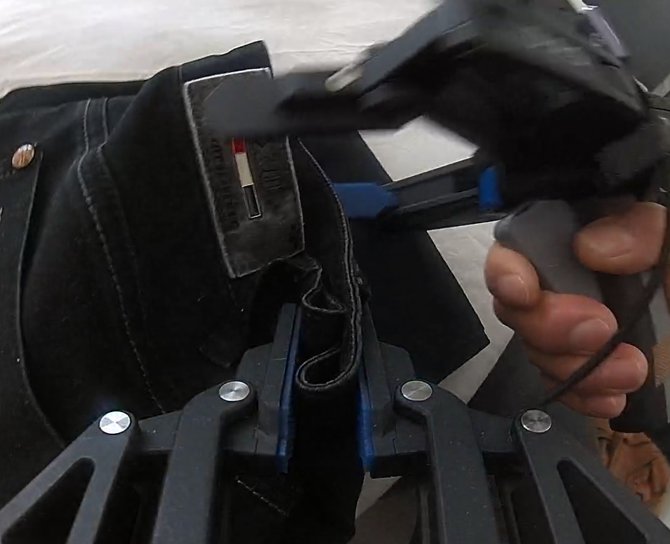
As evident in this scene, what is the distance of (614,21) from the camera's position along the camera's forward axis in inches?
41.22

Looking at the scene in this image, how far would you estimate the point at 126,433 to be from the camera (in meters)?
0.064

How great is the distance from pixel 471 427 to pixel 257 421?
42mm

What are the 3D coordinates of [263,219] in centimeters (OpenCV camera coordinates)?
(-2.5, -1.8, 13.7)

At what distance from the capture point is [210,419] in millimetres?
71

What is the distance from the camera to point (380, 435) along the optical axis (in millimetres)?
74

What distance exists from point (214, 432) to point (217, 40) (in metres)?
0.382

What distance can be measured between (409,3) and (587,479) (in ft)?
2.365

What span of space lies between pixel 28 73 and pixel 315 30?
12.74 inches

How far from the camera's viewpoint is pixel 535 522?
1.99 inches

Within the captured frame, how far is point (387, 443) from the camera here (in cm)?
7.2

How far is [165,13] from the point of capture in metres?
0.319

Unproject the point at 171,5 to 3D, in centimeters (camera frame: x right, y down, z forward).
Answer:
(-17.7, -28.2, 32.6)

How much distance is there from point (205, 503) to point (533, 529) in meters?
0.054

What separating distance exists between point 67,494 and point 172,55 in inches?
14.11

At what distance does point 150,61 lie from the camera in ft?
0.939

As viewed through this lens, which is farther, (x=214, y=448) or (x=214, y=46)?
(x=214, y=46)

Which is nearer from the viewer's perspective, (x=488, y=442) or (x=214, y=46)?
(x=488, y=442)

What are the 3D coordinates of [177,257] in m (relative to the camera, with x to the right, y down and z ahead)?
(-0.061, -0.005, 0.145)

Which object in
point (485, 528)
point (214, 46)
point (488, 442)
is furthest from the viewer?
point (214, 46)

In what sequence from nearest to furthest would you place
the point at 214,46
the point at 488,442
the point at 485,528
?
the point at 485,528 < the point at 488,442 < the point at 214,46

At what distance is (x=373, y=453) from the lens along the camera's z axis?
0.070 metres

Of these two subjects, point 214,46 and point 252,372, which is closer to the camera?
point 252,372
